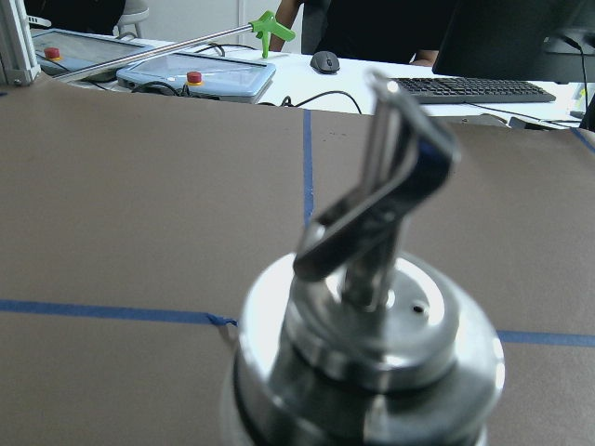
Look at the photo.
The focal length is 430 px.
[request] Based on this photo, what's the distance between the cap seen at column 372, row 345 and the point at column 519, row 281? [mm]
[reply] I get 267 mm.
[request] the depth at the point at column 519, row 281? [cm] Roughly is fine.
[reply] About 36 cm.
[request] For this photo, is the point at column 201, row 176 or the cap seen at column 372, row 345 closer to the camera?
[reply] The closer one is the cap seen at column 372, row 345.
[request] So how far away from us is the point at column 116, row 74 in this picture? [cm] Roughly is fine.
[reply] Somewhere near 88 cm.
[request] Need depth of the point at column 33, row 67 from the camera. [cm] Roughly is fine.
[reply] Depth: 57 cm.
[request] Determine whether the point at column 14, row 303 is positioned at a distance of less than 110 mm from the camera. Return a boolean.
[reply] false
